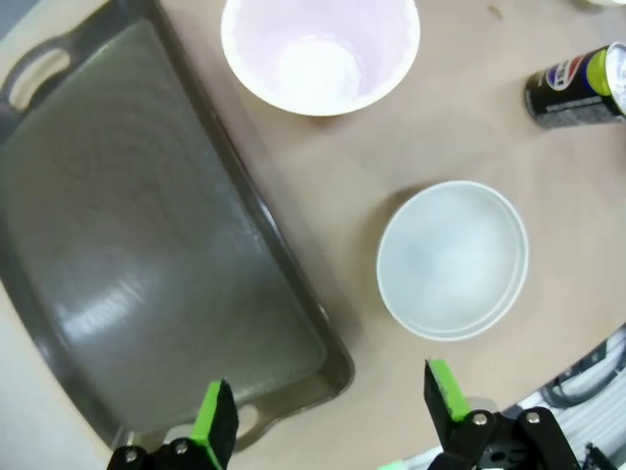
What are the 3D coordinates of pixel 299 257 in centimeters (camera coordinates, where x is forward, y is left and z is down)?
(27.2, 0.4, 1.1)

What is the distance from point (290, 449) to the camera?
0.309 meters

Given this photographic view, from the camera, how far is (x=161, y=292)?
26.2 centimetres

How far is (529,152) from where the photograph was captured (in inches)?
10.58

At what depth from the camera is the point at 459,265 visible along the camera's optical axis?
27.7 cm

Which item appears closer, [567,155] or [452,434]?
[452,434]

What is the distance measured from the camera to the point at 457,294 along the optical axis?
0.924 ft

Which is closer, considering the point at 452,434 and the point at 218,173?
the point at 452,434

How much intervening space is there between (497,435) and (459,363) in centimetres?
24.7

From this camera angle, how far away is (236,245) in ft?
0.865

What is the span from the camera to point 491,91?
0.841 feet

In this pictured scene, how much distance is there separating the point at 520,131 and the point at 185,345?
34.3 cm

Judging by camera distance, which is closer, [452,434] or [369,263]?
[452,434]

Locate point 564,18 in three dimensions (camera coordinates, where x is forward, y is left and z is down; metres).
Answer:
(0.244, -0.273, -0.236)

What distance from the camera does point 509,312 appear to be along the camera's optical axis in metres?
0.298

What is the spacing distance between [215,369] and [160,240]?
0.116 metres

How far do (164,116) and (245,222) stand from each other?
0.102 meters

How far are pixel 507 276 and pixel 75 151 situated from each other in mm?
373

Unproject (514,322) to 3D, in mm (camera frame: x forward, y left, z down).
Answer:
(301, -206, 78)

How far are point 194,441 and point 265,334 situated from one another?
18.4cm

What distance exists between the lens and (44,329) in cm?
26.6
